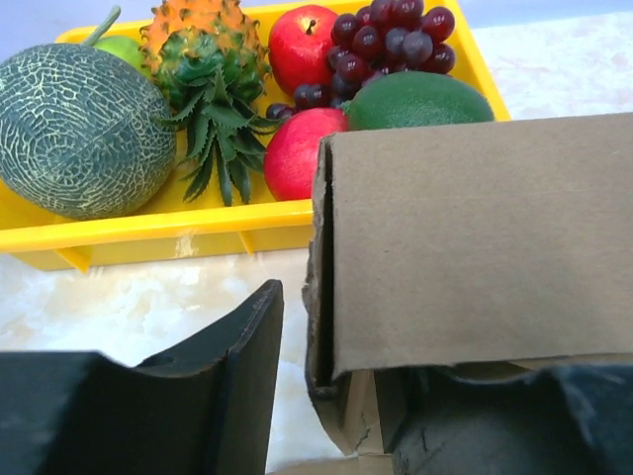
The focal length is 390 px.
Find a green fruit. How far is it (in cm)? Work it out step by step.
Pixel: (411, 98)
Edges: (346, 103), (481, 94)
Apparent size = sqrt((481 - 346)^2 + (103 - 94)^2) = 135 px
Actual size: about 7.5 cm
Depth = focal length * actual size / apparent size = 390 * 7.5 / 135 = 21.7 cm
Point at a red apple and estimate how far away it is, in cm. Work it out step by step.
Pixel: (291, 158)
Edges: (274, 197), (323, 108)
Apparent size = sqrt((323 - 274)^2 + (197 - 108)^2) = 102 px
Actual size: about 6.6 cm
Depth = focal length * actual size / apparent size = 390 * 6.6 / 102 = 25.2 cm
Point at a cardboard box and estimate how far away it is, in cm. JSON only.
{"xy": [473, 244], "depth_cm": 6.7}
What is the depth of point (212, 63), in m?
0.283
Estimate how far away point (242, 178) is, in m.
0.298
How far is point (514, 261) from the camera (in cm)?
6.5
